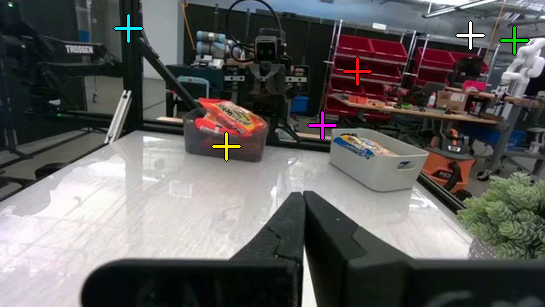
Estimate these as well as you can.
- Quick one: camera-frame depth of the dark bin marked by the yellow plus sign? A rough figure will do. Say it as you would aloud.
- two feet
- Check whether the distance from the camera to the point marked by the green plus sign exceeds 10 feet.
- yes
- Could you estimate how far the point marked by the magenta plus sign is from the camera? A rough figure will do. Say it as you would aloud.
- twelve feet
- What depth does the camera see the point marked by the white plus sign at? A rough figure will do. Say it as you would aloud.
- fourteen feet
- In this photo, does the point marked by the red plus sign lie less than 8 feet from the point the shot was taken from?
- no
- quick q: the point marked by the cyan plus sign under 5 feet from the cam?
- yes
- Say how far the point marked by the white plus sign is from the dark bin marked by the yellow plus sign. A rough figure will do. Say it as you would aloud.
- seventeen feet
